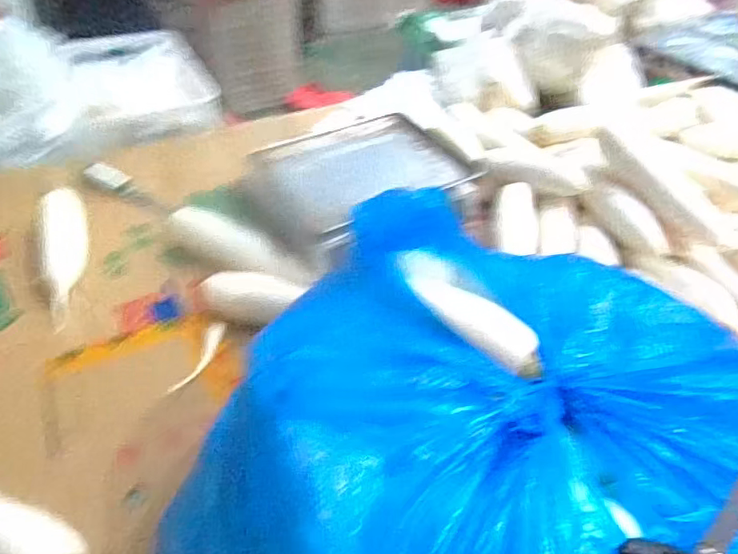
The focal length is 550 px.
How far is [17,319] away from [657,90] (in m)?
1.41

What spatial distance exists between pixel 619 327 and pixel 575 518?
189mm

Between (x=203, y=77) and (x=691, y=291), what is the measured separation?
173.7 cm

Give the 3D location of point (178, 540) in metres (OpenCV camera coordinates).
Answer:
(-0.155, 0.215, 0.445)

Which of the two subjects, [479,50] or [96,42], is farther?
[96,42]

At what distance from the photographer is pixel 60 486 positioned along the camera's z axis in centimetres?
60.8

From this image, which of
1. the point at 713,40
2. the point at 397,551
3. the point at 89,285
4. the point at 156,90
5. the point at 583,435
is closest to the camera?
the point at 397,551

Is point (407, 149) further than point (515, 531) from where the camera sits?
Yes

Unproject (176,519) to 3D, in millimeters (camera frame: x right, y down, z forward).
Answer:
(-162, 204, 460)

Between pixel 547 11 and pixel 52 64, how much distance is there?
4.800ft

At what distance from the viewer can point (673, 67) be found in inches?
53.03

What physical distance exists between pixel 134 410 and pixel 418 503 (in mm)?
452

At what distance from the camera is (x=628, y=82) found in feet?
4.51

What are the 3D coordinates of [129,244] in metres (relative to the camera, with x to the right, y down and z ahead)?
(-0.387, -0.052, 0.882)

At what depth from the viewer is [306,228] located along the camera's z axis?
0.89 meters

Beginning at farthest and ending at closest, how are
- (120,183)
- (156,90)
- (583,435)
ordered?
(156,90)
(120,183)
(583,435)

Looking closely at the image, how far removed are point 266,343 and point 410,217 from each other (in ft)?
0.68

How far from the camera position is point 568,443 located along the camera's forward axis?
41.0 centimetres

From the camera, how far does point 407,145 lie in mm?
990

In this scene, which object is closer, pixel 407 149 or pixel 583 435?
pixel 583 435

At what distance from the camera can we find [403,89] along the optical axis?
134.1cm

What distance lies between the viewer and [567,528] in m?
0.37

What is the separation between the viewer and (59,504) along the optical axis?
0.59 m
